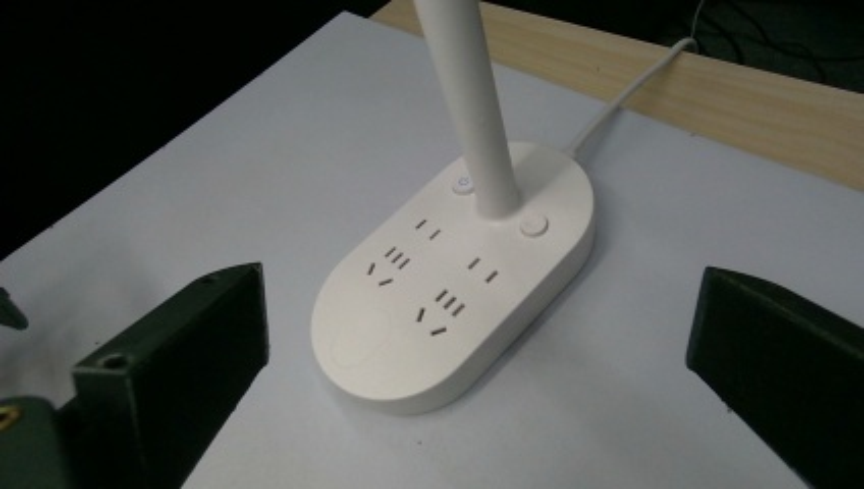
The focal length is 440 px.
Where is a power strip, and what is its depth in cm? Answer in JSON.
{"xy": [449, 280], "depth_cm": 22.9}
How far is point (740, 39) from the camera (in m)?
1.224
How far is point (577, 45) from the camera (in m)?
0.385
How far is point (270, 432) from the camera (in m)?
0.244
